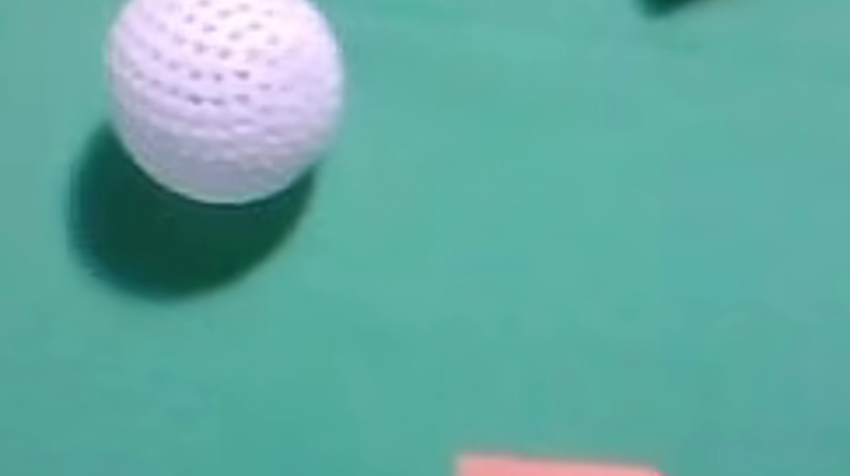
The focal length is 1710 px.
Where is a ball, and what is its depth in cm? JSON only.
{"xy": [218, 78], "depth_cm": 28.2}
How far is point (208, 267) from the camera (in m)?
0.312
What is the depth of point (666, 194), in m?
0.309
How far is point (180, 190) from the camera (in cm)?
29.9
